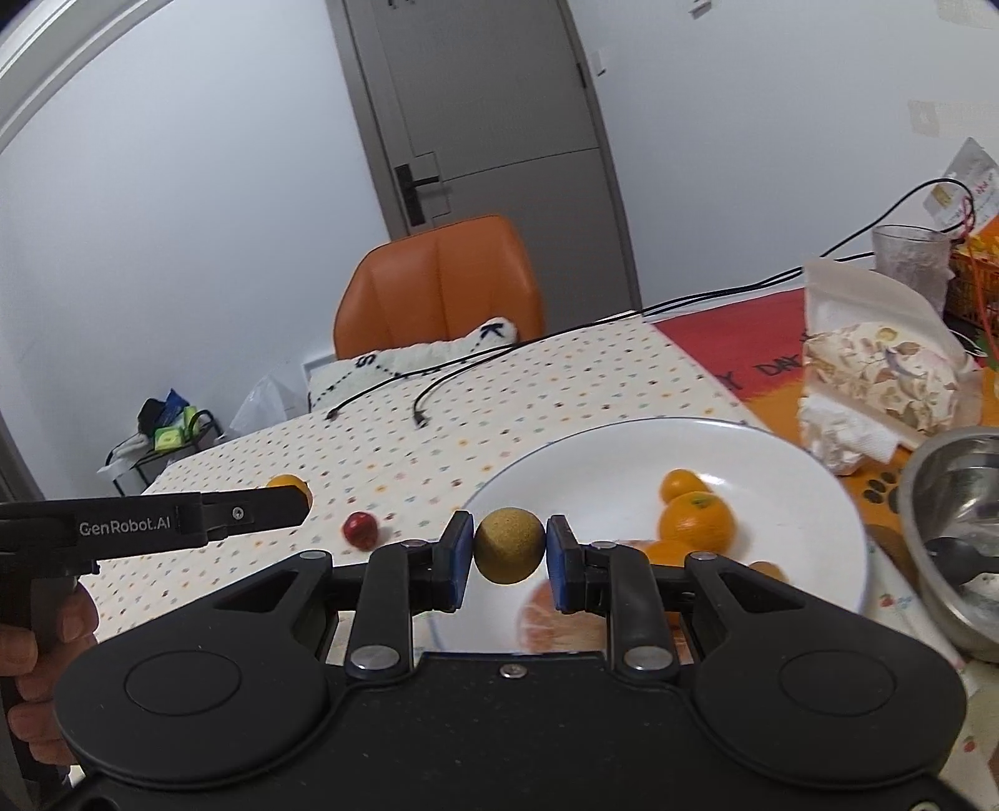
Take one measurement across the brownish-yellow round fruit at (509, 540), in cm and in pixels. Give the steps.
True size ≈ 2.2 cm
Edges: (509, 507), (509, 584)
Size in the image = 584 - 507 = 77 px
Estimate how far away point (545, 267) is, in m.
1.744
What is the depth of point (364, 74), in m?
1.317
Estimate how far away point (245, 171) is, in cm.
139.5
